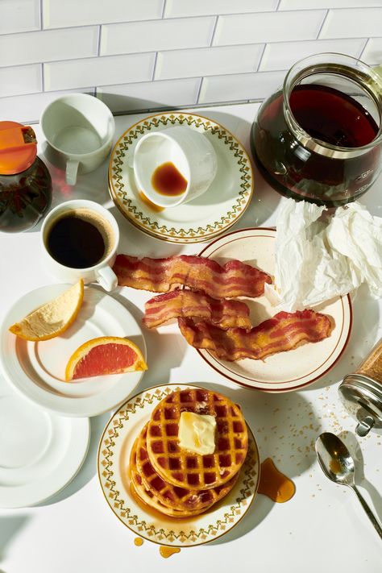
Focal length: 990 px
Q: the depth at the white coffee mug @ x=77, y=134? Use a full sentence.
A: The camera sees the white coffee mug @ x=77, y=134 at a depth of 111.5 centimeters.
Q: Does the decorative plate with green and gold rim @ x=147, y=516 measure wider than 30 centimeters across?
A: Nope
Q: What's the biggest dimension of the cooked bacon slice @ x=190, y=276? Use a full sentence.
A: The true length of the cooked bacon slice @ x=190, y=276, not its pixel size, is 17.5 centimeters.
